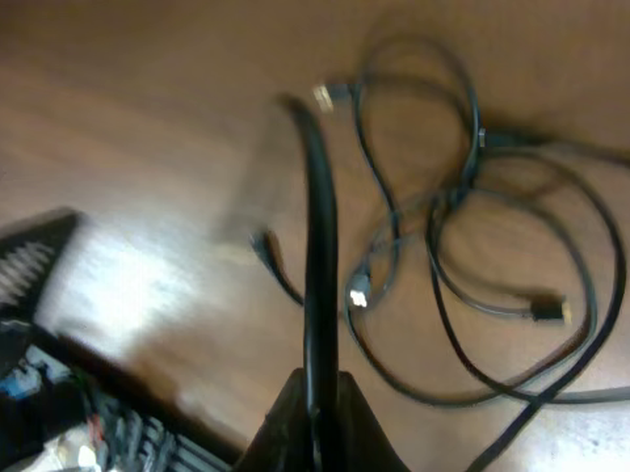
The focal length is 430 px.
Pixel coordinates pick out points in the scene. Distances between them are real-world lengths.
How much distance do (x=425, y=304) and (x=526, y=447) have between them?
142 mm

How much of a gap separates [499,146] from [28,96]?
1.782 ft

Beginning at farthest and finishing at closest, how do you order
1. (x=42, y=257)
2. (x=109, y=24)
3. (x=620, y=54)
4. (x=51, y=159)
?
1. (x=51, y=159)
2. (x=109, y=24)
3. (x=620, y=54)
4. (x=42, y=257)

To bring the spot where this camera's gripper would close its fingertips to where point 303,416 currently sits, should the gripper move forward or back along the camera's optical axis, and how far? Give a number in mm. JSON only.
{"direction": "back", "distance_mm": 23}

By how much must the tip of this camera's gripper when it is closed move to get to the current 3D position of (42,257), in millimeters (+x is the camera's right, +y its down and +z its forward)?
(-142, -24, 126)

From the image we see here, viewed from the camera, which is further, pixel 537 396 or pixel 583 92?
pixel 537 396

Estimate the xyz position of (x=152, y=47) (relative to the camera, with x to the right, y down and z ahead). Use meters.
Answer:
(-0.168, -0.195, 0.444)

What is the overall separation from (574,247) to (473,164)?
9.7 centimetres

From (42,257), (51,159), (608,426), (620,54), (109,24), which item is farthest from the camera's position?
(51,159)

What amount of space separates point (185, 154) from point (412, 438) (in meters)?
0.354

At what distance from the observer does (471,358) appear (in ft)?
1.159

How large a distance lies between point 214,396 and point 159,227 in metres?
0.195

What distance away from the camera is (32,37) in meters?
0.513

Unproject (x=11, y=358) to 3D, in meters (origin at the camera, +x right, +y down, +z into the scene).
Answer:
(-0.149, 0.060, 0.211)

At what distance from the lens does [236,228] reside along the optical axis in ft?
1.411

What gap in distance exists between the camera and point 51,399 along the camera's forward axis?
1.521ft

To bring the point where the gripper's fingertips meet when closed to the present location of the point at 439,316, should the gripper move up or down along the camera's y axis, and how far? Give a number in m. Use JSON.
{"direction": "down", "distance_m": 0.034}

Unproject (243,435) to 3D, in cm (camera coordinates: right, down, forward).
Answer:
(-7.7, 21.5, 46.0)

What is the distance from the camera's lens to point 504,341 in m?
0.341

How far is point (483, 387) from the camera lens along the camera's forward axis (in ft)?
1.155

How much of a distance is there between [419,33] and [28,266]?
1.029ft

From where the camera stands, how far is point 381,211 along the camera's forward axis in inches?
14.53

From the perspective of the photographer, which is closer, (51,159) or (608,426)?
(608,426)

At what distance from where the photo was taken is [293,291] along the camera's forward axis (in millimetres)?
412

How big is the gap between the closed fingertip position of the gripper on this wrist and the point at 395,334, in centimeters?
29.6

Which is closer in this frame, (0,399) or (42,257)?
(42,257)

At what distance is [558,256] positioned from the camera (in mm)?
317
